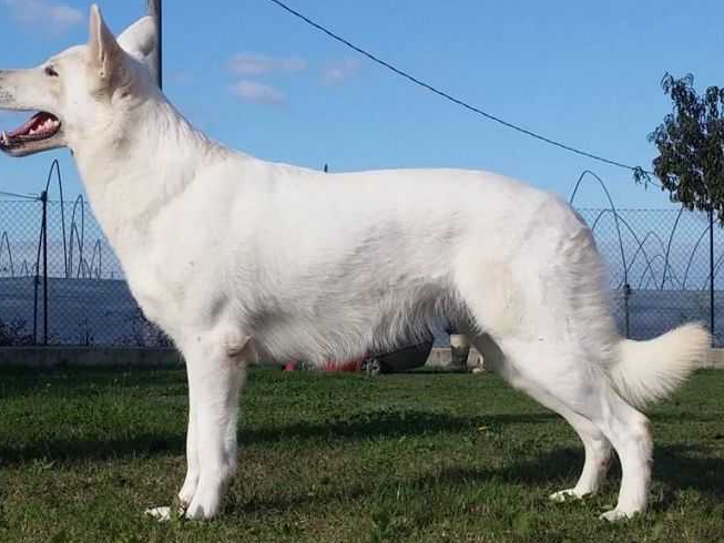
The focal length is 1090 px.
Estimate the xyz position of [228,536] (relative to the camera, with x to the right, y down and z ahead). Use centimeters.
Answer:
(-54, 108, 443)

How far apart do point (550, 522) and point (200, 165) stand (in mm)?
2301

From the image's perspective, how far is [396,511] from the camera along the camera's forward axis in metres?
5.02

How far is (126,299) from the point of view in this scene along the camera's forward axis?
1663 centimetres

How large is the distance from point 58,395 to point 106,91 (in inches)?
235

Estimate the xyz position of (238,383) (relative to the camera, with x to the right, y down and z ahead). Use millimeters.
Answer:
(-561, 513, 4952)

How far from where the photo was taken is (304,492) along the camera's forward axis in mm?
5551

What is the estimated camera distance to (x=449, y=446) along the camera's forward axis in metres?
7.34

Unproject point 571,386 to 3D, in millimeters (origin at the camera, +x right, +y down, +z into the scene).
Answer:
(962, 527, 5013)

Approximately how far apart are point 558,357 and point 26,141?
2.73 metres

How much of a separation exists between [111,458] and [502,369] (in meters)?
2.50

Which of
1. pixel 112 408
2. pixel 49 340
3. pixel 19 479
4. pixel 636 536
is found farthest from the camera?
pixel 49 340

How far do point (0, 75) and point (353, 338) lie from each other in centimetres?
213

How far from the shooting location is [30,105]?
204 inches

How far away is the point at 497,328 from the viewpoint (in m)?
4.97

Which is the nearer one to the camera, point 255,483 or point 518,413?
point 255,483

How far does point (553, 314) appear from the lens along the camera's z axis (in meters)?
4.95

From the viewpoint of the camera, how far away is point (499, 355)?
551cm

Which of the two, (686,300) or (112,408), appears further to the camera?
(686,300)

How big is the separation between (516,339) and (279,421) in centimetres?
399

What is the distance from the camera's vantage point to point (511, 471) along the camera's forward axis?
20.7 feet

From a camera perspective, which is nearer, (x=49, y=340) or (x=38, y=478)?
(x=38, y=478)

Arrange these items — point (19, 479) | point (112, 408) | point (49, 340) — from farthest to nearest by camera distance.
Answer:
point (49, 340) > point (112, 408) > point (19, 479)
